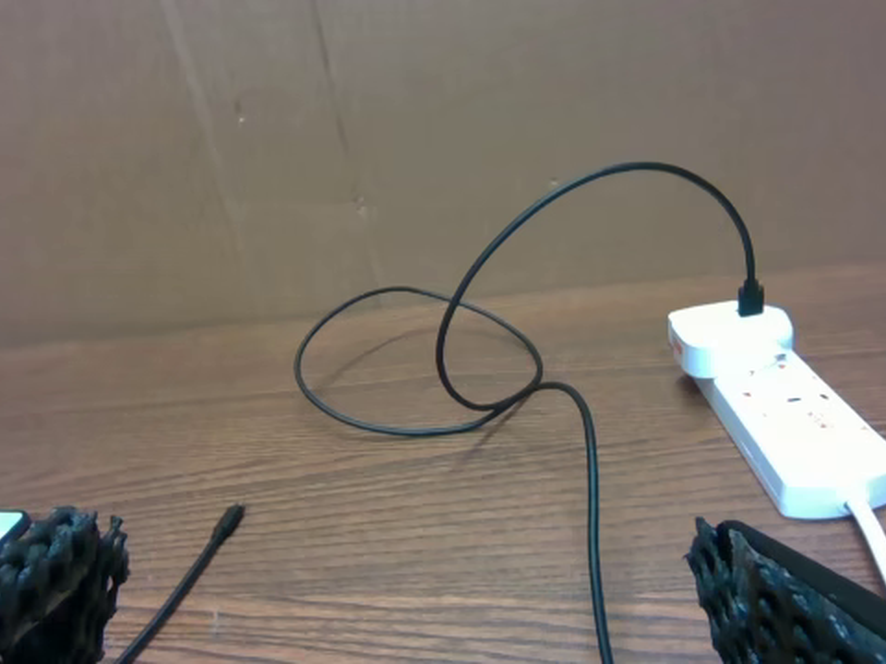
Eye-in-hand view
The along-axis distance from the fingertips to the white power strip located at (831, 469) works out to 17.5 cm.
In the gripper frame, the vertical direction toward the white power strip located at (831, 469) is down.
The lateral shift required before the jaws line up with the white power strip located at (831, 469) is 20.9 cm right.
